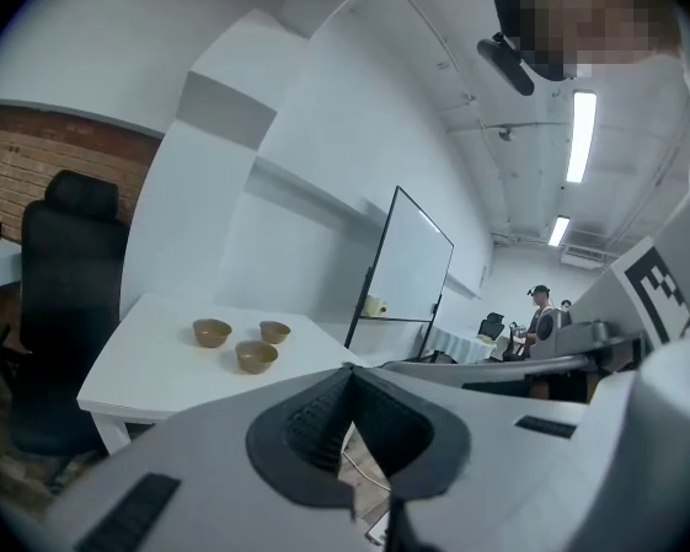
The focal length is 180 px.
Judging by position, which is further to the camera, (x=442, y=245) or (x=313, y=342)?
(x=442, y=245)

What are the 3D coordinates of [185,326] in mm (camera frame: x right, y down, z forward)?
(-497, 155, 462)

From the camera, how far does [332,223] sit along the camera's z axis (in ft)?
4.007

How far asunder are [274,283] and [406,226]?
36.89 inches

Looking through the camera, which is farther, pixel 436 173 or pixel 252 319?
pixel 436 173

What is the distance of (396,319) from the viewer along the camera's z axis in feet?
4.515

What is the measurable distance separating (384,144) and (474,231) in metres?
2.547

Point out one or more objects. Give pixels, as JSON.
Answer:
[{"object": "table", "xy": [149, 369]}]

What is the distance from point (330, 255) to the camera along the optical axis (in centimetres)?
126.2

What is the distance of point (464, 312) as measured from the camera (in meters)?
3.485

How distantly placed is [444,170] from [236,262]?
7.283 feet

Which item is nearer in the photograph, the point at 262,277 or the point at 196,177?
the point at 196,177

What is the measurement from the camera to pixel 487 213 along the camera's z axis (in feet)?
10.434

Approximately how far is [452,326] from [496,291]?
2698 millimetres

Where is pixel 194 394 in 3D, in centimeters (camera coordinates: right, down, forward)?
(-28.7, 22.4, 26.0)

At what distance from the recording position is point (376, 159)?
1157 mm

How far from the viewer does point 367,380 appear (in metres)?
0.090

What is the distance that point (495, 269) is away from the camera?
4017 millimetres
